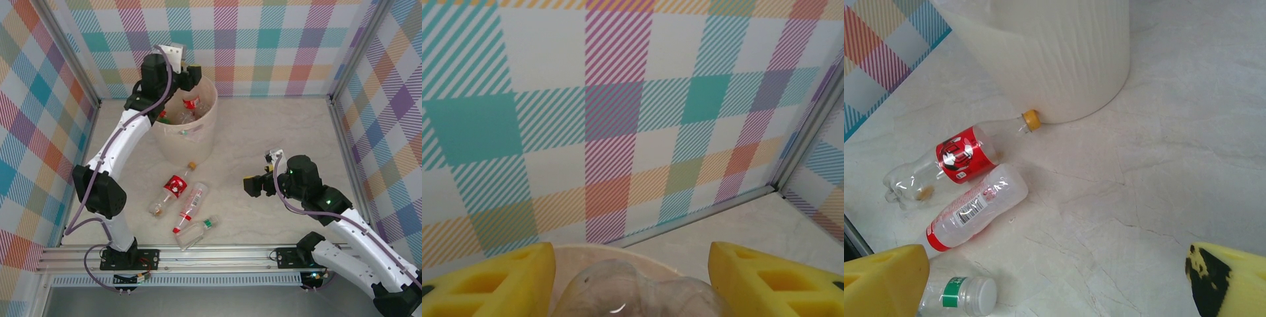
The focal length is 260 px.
Are the gripper and the bin seen at (1062,59) aligned to within 30 mm? Answer yes or no.
No
Distance and direction, both horizontal and vertical, from the gripper's aim to the white cap seen at (985,296)?
76 mm left, 191 mm down
How far into the scene is the yellow cap seen at (1033,120), counting from the camera?
381 mm
Compute the lateral displacement of the yellow cap seen at (1033,120) from the center of the fingertips.
31 mm left
left or right to line up w/ the red cap seen at (937,240)?
Left
How far should the end effector advance along its axis to be level with the white cap seen at (985,296)?
122 mm
How far is the red cap seen at (937,240) in front of your fingers, counting only the direction they point?
185 mm
How far must the jaws travel forward to reach the level of the bin seen at (1062,59)?
260 mm
